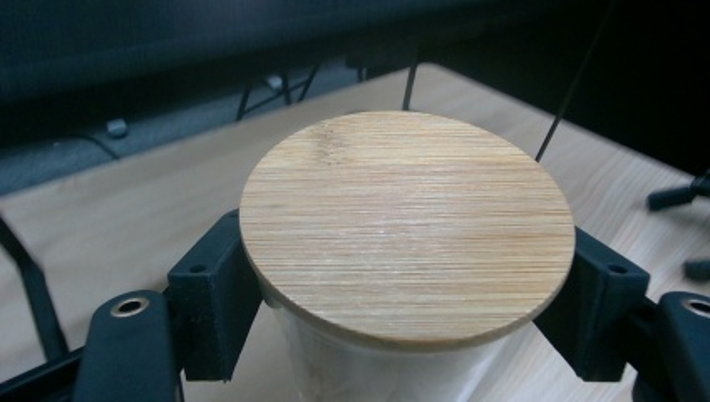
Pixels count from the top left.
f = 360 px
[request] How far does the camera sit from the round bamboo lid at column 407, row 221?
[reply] 74 millimeters.
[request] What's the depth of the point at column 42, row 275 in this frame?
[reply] 285 millimeters.
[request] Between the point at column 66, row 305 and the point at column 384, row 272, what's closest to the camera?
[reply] The point at column 384, row 272.
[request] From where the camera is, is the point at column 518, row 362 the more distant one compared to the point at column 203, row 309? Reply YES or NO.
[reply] YES.
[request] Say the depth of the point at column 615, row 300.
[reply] 70 millimeters.
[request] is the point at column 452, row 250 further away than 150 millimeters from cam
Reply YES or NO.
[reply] NO.
